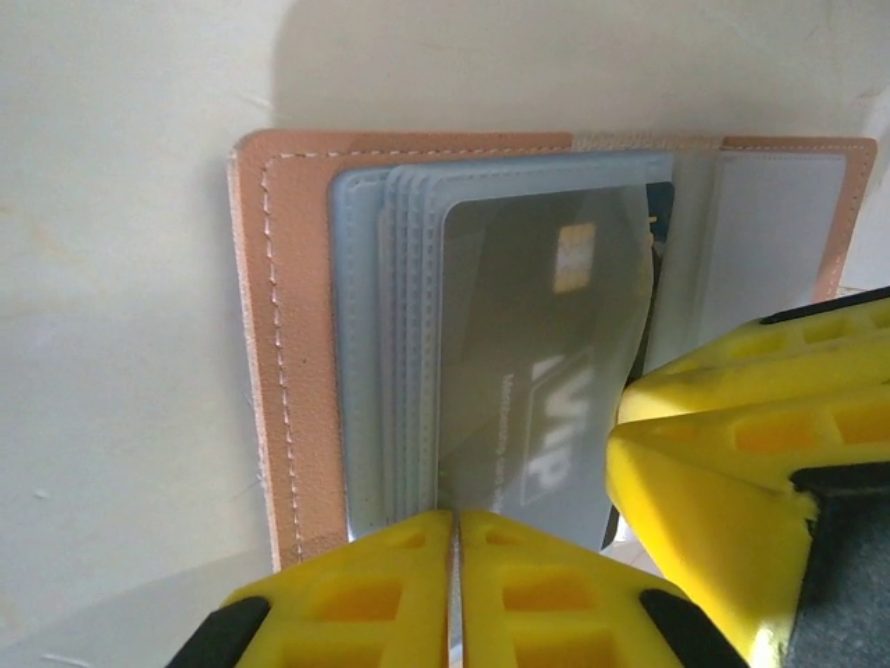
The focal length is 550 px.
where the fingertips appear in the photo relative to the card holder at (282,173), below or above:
Below
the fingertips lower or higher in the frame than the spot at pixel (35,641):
Higher
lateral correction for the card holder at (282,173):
Left
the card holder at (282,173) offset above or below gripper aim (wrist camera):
6 cm up
